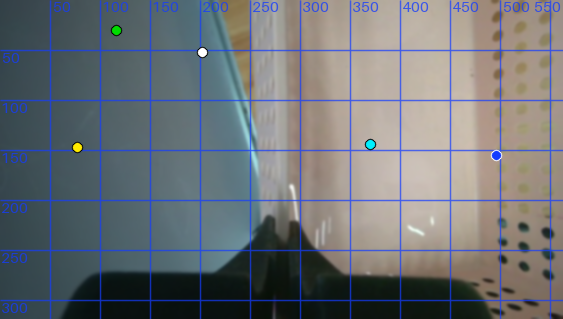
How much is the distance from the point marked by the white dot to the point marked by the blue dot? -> Straight line: 0.346 m.
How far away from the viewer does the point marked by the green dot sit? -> Its depth is about 0.289 m.
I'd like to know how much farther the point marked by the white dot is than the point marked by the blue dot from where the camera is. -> About 0.148 m further away.
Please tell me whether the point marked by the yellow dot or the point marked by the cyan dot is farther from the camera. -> I'd go with the point marked by the yellow dot.
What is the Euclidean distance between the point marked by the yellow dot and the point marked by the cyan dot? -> Straight line: 0.255 m.
